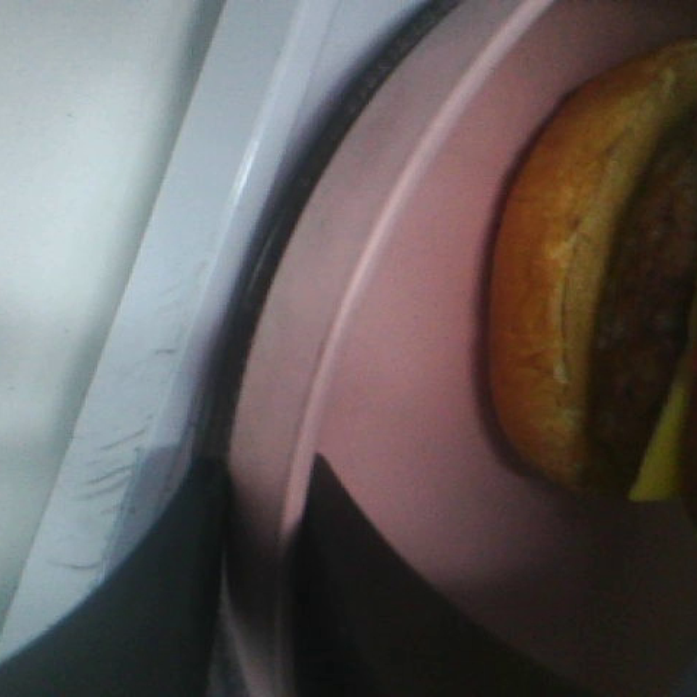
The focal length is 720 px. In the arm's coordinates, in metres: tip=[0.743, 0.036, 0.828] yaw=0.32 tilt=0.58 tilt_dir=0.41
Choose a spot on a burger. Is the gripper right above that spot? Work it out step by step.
Burger: at (555, 321)
Where the gripper would land: (87, 372)
Gap right in the image ≈ 0.068 m
Gap up in the image ≈ 0.023 m
Image right, in the arm's axes = (cos(yaw), sin(yaw)) = (cos(0.32), sin(0.32)) = (0.949, 0.315)
Image up, in the arm's axes = (-sin(yaw), cos(yaw)) = (-0.315, 0.949)
Move = gap right * image right + gap up * image up = 0.068 * (0.949, 0.315) + 0.023 * (-0.315, 0.949) = (0.057, 0.043) m
Goal = tip + move = (0.743, 0.036) + (0.057, 0.043) = (0.800, 0.079) m
Length of the move = sqrt(0.057^2 + 0.043^2) = 0.071 m
Lined up (within 0.02 m)? 0.071 >= 0.02, so no
